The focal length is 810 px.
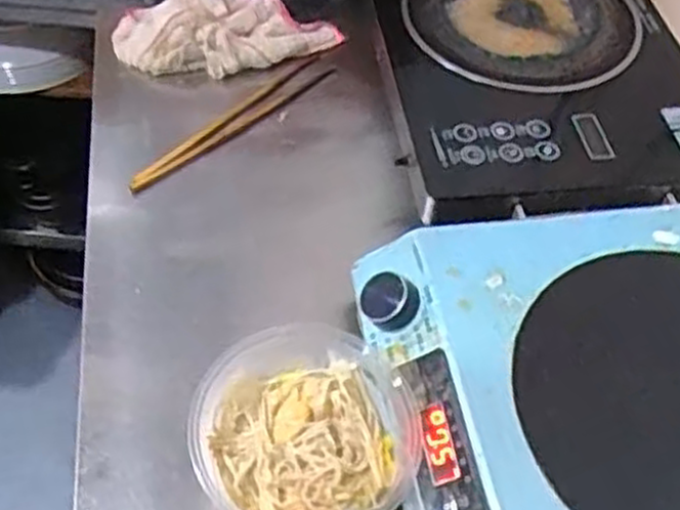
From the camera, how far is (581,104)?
754 mm

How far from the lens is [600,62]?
2.513ft

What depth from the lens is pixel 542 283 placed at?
609 mm

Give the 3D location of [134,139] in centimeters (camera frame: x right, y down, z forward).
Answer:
(-19.9, -11.2, 76.8)

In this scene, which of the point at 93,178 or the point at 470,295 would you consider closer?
the point at 470,295

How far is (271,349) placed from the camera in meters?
0.567

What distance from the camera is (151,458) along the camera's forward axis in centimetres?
58.4

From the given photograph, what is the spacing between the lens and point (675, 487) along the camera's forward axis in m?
0.526

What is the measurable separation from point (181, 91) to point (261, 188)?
155 millimetres

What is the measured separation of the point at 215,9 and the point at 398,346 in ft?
1.511

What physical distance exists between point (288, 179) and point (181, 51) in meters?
0.185

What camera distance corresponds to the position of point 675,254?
2.082 feet

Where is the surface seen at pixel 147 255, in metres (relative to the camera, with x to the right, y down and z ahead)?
(-0.164, 0.001, 0.684)

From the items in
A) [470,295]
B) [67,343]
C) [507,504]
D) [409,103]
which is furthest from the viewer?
[67,343]

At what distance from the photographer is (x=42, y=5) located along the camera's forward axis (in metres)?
0.986

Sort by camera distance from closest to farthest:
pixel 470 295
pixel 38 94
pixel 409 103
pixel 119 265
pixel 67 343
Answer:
pixel 470 295 → pixel 119 265 → pixel 409 103 → pixel 38 94 → pixel 67 343

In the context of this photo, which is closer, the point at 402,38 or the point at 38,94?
the point at 402,38

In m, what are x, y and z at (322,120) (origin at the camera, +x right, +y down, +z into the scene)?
(-0.018, -0.132, 0.785)

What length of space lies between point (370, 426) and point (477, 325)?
0.348ft

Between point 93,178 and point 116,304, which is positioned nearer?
point 116,304

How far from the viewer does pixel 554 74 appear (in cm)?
76.0

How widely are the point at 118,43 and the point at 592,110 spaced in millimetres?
480

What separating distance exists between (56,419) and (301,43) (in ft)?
3.138
